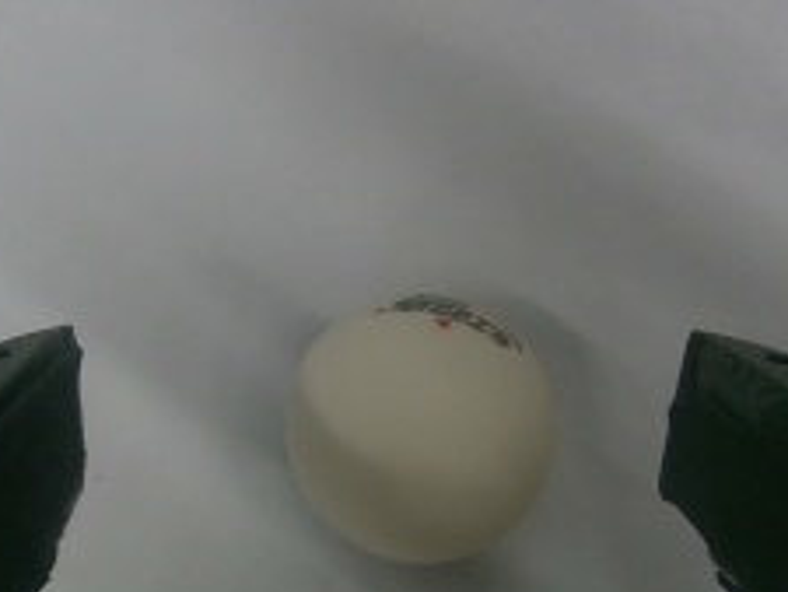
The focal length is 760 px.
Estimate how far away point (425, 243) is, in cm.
13.7
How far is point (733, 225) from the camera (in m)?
0.131
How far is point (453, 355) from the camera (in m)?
0.100
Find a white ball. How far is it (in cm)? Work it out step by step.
Pixel: (418, 432)
Endpoints: (288, 429), (555, 429)
Span in the image = 555 - 288 = 267 px
Actual span ≈ 3.7 cm
Depth = focal length × actual span / span in the image = 760 × 3.7 / 267 = 10.5 cm
